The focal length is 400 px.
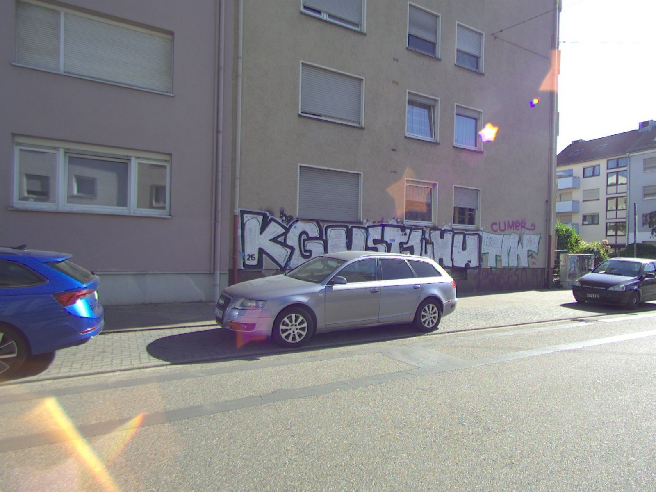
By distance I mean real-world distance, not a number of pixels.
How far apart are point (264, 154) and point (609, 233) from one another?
47.4 meters

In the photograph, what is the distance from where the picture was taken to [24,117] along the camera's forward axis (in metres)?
8.50

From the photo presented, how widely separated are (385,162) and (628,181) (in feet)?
142

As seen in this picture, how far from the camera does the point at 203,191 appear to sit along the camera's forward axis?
10.0 meters

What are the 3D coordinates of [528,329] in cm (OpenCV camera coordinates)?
(402, 160, 787)

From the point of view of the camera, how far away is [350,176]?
39.8 ft

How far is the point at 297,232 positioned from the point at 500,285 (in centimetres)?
859

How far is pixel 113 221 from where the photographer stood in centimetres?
918

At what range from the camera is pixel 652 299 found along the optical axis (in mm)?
12759

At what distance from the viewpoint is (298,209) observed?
447 inches

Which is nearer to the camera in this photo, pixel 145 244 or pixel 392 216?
pixel 145 244

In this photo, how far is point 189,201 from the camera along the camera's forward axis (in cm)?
991

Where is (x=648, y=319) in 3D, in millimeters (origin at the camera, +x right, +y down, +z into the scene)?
(7546, 1654, 9085)

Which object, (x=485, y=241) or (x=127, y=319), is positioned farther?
(x=485, y=241)

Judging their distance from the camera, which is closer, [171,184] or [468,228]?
[171,184]

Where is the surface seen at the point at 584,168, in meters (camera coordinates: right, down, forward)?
(31.05, -8.97, 47.11)

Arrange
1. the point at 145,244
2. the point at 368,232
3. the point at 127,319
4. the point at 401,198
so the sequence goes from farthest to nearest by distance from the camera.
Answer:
the point at 401,198 > the point at 368,232 > the point at 145,244 > the point at 127,319

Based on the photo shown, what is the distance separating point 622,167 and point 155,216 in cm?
4996

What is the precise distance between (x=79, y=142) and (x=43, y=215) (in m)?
1.68

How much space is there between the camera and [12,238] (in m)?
8.41

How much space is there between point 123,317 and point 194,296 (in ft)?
7.67

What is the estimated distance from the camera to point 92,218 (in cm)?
901

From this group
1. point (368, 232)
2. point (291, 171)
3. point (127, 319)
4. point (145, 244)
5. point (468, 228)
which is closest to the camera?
point (127, 319)
